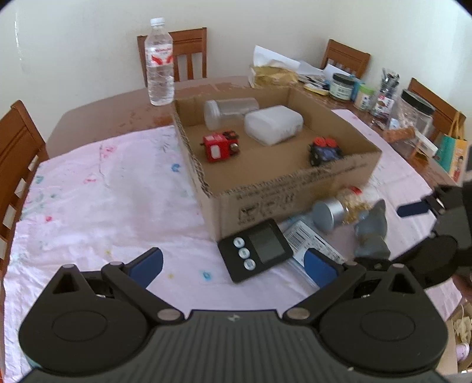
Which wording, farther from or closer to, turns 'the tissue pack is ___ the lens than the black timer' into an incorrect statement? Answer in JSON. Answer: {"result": "closer to"}
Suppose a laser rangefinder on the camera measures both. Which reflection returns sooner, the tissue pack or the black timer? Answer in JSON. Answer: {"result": "the black timer"}
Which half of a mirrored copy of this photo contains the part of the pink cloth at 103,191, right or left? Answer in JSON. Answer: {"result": "right"}
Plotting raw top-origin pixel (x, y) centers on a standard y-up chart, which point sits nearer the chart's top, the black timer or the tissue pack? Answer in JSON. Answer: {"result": "the black timer"}
